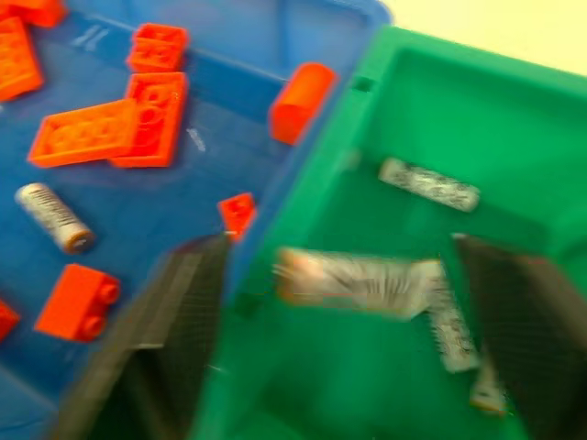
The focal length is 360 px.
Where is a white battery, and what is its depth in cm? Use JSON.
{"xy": [71, 236], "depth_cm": 17.5}
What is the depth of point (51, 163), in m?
0.20
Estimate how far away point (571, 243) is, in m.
0.16
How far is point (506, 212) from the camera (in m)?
0.18
